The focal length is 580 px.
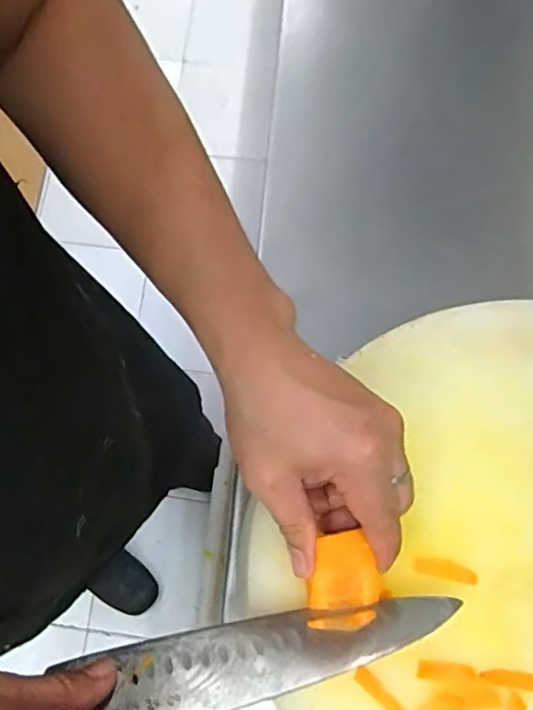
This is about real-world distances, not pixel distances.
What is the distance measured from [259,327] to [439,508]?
168mm

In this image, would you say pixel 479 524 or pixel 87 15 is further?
pixel 479 524

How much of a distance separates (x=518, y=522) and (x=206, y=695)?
21.5 cm

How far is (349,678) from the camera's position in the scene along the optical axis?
0.33 metres

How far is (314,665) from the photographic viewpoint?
0.30m

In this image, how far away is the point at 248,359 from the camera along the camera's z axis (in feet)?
1.00

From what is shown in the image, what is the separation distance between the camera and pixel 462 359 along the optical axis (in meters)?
0.40

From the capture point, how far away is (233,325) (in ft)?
1.01

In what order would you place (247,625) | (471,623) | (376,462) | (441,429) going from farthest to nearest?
1. (441,429)
2. (471,623)
3. (247,625)
4. (376,462)

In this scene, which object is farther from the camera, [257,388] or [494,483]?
[494,483]

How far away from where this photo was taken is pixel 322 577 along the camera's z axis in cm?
32.0

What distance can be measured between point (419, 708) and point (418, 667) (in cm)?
2.1

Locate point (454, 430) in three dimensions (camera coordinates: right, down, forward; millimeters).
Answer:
(116, 50, 389)

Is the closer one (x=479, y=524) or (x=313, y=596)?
(x=313, y=596)

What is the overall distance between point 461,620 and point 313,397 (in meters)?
0.17

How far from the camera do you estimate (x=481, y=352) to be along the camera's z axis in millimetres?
401

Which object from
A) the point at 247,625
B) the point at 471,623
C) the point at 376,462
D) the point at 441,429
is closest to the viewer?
the point at 376,462

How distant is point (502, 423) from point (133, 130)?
281mm

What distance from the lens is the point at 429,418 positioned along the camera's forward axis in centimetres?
39.2

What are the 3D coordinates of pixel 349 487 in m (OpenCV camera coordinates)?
(0.040, 0.067, 0.295)

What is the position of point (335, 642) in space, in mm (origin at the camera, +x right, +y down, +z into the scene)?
(36, 157, 314)

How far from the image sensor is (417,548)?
1.187ft
